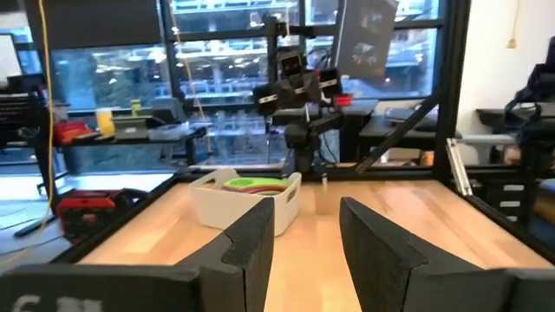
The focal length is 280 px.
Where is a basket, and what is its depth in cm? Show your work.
Location: (220, 204)
Endpoints: (191, 197), (298, 204)
Size in pixels = sqrt((298 - 191)^2 + (204 - 197)^2) = 107 px
Physical size ≈ 20.2 cm
Depth = focal length * physical size / size in pixels = 280 * 20.2 / 107 = 52.9 cm
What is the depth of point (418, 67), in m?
3.31
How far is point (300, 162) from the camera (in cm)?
75.9
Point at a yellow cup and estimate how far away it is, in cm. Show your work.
Location: (107, 128)
Endpoints: (103, 108), (107, 135)
Size in pixels = sqrt((107 - 103)^2 + (135 - 108)^2) = 27 px
Physical size ≈ 20.7 cm
Depth = focal length * physical size / size in pixels = 280 * 20.7 / 27 = 214.7 cm
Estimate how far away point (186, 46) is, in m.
3.39
